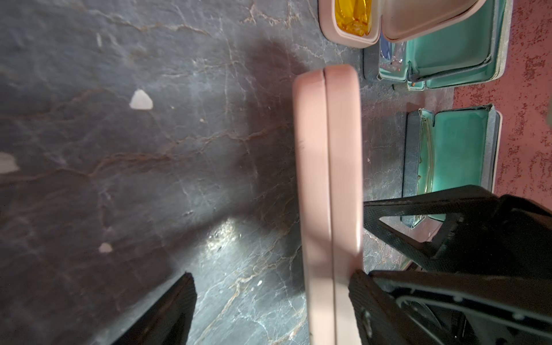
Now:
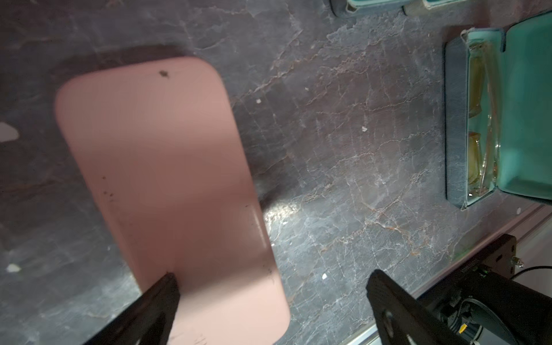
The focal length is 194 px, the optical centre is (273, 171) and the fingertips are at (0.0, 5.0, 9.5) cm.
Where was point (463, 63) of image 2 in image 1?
[418, 128]
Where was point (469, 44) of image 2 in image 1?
[421, 117]
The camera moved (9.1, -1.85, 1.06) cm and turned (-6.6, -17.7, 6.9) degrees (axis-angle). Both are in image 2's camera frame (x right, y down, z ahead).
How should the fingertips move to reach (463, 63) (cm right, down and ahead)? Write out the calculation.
Match in image 1: (418, 128)
Lens distortion: small
With the camera's turn undone = (418, 128) rotated by (6.6, 17.7, -6.9) degrees = (545, 52)
Disparity in x = 545 - 463 = 82 px
Pixels from centre = 545 - 273 = 272 px
Depth = (focal length * move right - pixels from centre * move ahead) / disparity = (194 * 9.1 - 272 * 1.06) / 82 = (1765.4 - 288.32) / 82 = 1477.08 / 82 = 18.0 cm
Right of the camera: about 17.7 cm
Down from the camera: about -9.4 cm
Offset = (right, down, depth) - fingertips = (17.7, -9.4, 18.0) - (0.0, 5.0, 9.5) = (17.7, -14.4, 8.5) cm
Between the fingers? no
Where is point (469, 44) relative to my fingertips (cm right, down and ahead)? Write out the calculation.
Match in image 1: (421, 117)
Lens distortion: small
With the camera's turn undone = (421, 117) rotated by (6.6, 17.7, -6.9) degrees = (551, 34)
Disparity in x = 551 - 469 = 82 px
Pixels from centre = 551 - 273 = 278 px
Depth = (focal length * move right - pixels from centre * move ahead) / disparity = (194 * 9.1 - 278 * 1.06) / 82 = (1765.4 - 294.68) / 82 = 1470.72 / 82 = 17.9 cm
Right of the camera: about 18.1 cm
Down from the camera: about -10.9 cm
Offset = (right, down, depth) - fingertips = (18.1, -10.9, 17.9) - (0.0, 5.0, 9.5) = (18.1, -15.9, 8.4) cm
Between the fingers? no
